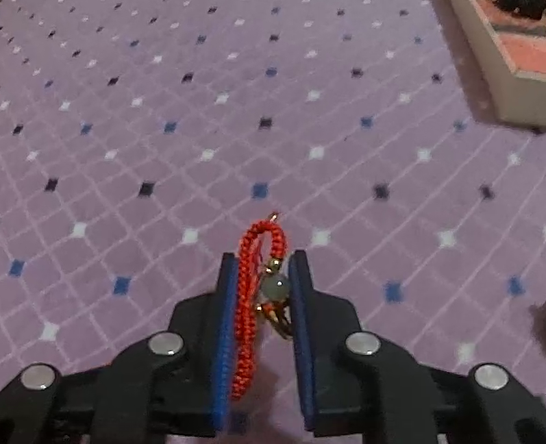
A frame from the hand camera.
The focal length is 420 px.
- Depth of point column 122, row 386 from the viewer?
- about 2.6 in
- Depth of point column 259, row 354 from the viewer?
- about 5.7 in
- Depth of point column 49, row 16 from the viewer?
- about 14.1 in
